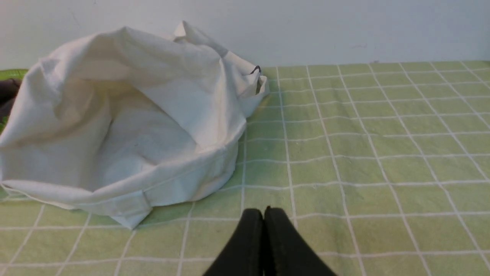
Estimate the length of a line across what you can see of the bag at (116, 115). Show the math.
Real size ~ 19.9 cm
Opposite edges: (25, 77), (234, 165)
Apparent size = sqrt((234 - 25)**2 + (165 - 77)**2) = 227 px
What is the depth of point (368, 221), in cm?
31.3
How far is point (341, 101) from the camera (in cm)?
47.6
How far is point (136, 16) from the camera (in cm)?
51.6
